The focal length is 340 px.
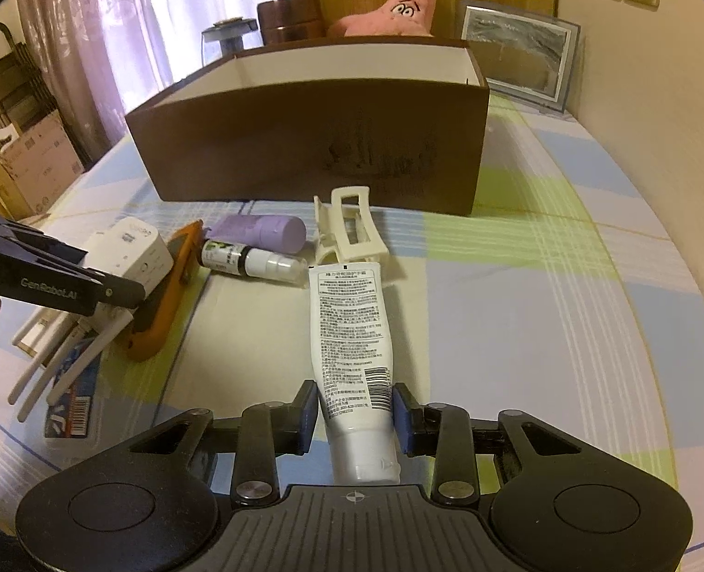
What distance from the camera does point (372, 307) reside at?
0.17m

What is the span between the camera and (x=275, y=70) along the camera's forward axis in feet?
1.43

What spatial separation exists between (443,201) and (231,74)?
388 mm

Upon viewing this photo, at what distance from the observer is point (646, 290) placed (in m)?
0.22

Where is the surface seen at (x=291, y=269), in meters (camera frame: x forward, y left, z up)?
(0.241, 0.042, 0.012)

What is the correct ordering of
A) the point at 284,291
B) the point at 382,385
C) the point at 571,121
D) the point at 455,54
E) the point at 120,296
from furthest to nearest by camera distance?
the point at 571,121 > the point at 455,54 > the point at 284,291 > the point at 120,296 > the point at 382,385

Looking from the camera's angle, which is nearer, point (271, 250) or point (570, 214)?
point (271, 250)

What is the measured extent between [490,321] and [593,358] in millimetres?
80

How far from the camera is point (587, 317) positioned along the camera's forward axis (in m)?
0.21

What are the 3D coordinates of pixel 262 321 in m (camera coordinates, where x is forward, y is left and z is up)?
(0.231, 0.062, -0.024)

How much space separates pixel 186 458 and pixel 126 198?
43.2cm

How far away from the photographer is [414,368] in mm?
199

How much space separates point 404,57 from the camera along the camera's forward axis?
38.8 cm

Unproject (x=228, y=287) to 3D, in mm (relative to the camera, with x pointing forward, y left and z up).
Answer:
(255, 95, 0)

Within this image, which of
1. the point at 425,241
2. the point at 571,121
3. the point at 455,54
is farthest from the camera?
the point at 571,121

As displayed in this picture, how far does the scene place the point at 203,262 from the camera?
25.4cm

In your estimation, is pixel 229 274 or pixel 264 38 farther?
pixel 264 38

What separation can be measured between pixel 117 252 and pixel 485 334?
26.6 cm

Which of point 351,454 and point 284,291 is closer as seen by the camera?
point 351,454

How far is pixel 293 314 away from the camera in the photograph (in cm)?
23.3

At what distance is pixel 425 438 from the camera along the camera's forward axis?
0.303 feet

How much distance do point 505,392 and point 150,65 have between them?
74.60 inches

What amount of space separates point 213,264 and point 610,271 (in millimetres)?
327
